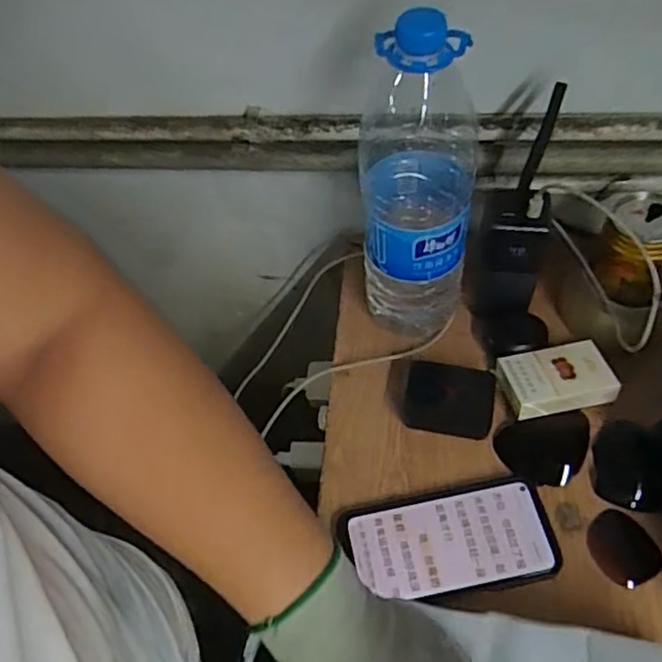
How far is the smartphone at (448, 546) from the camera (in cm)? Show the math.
Edges: (350, 561), (550, 522)
Physical size across the view ~ 16.1 cm
Size in the image = sqrt((550 - 350)**2 + (561 - 522)**2) = 204 px
Focal length ~ 640 px
Distance = focal length * physical size / size in the image = 640 * 16.1 / 204 = 50.5 cm
